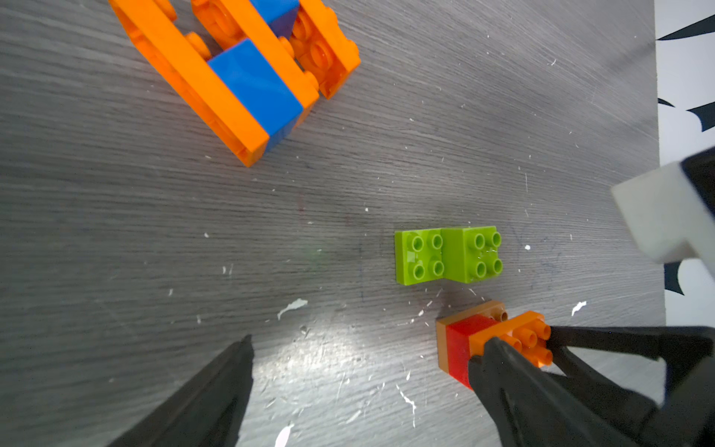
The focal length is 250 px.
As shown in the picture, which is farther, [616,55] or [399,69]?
[616,55]

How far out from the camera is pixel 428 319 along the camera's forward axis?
0.174m

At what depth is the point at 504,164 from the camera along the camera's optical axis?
0.722 ft

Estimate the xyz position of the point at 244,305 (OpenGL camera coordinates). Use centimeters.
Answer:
(-5.7, -4.1, -12.1)

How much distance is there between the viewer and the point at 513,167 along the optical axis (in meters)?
0.226

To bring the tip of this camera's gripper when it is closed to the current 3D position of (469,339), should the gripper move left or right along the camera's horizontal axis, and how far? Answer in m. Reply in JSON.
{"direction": "right", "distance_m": 0.064}

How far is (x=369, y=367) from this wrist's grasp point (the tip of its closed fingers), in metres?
0.066

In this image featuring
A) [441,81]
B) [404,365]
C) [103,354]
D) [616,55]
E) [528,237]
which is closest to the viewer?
[103,354]

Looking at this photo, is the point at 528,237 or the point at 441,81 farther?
the point at 528,237

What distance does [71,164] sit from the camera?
0.313 ft

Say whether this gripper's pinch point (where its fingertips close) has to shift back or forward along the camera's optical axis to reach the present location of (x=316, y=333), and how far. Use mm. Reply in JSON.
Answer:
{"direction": "forward", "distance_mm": 42}

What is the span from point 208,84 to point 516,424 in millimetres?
150

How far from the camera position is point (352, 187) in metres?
0.150

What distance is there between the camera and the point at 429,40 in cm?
18.4

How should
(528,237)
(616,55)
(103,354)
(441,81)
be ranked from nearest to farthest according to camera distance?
(103,354), (441,81), (528,237), (616,55)

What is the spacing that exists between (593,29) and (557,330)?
0.372m

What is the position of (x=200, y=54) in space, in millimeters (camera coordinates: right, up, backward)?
(-60, 56, -93)

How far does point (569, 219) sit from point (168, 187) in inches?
13.74

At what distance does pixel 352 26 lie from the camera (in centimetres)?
15.5

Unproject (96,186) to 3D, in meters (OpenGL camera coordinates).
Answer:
(-0.105, 0.011, -0.098)

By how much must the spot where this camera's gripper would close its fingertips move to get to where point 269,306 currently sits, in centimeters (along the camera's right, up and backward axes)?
(-4.7, 0.8, -3.1)

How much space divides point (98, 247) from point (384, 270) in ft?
0.442

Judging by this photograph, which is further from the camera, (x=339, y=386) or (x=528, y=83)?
(x=528, y=83)

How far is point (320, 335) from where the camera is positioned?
0.138 m

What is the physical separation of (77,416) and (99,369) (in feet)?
0.051

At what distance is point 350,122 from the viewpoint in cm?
15.2

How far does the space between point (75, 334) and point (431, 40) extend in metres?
0.246
